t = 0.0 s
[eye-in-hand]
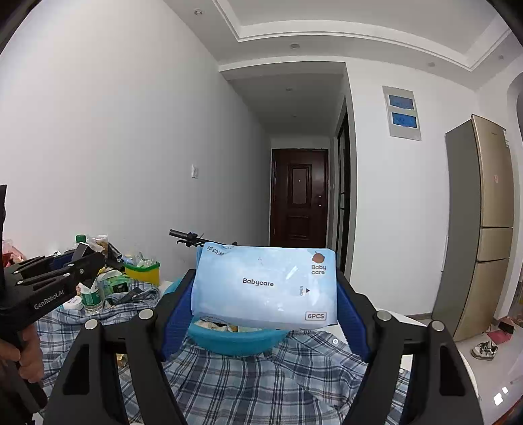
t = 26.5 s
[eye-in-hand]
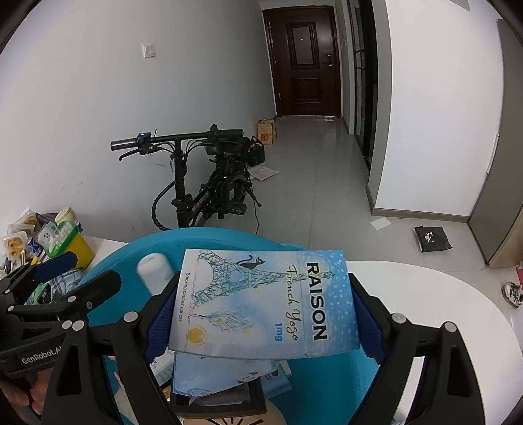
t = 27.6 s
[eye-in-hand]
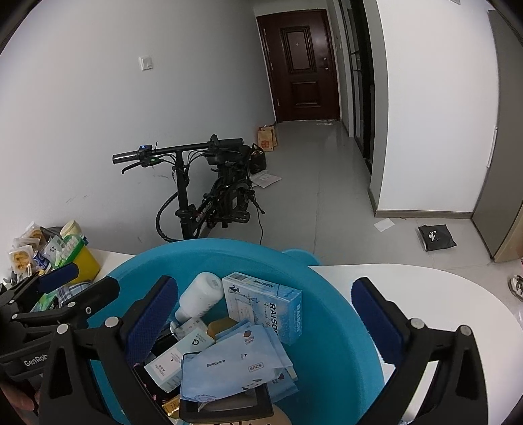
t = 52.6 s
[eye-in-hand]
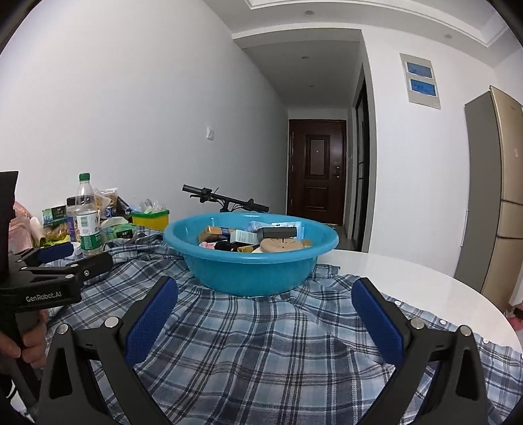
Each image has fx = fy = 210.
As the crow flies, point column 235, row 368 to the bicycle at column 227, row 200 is 0.96 m.
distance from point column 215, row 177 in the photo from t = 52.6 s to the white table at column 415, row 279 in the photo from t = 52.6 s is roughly 1.55 m
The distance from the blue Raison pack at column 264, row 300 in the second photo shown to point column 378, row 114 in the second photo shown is 1.51 m.
